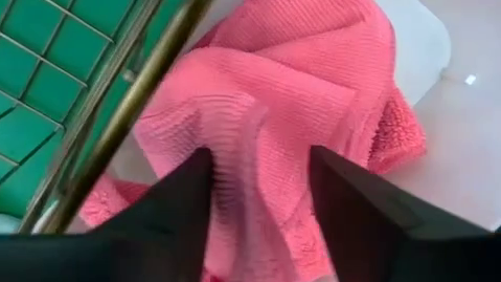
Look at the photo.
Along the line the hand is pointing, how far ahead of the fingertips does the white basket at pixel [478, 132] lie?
4.0 cm.
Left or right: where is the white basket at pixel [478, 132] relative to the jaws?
Right.
